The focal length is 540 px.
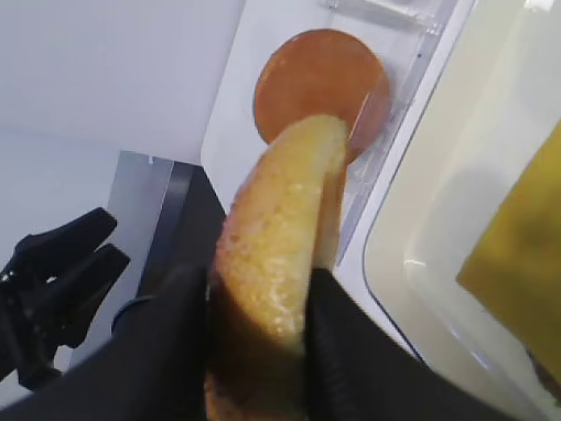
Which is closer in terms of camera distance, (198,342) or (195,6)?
(198,342)

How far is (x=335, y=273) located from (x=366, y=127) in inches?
4.62

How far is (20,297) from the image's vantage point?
0.385 m

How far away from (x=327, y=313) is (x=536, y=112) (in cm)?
22.3

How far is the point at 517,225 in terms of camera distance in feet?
0.690

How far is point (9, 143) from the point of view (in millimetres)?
1101

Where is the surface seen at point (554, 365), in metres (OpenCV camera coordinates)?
(0.090, 0.051, 0.186)

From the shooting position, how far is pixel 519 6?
291 millimetres

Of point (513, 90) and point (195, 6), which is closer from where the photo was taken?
point (513, 90)

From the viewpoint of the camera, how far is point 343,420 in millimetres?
78

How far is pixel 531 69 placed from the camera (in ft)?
0.919

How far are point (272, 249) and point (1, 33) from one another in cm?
68.8

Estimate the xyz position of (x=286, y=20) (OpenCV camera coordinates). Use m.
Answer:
(0.006, -0.214, 0.597)

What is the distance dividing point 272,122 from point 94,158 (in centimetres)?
94.0

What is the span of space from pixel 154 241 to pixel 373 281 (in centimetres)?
62.2

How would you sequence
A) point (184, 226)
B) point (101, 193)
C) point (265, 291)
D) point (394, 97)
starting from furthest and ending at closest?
point (101, 193), point (184, 226), point (394, 97), point (265, 291)

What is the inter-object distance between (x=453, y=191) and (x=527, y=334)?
0.134 m

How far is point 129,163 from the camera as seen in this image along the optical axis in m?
1.216

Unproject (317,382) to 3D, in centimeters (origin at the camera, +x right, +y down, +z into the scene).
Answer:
(0.7, 3.1, 10.0)

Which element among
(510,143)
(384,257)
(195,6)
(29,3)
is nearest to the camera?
(510,143)

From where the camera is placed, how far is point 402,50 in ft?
1.255

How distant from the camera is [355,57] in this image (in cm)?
35.7
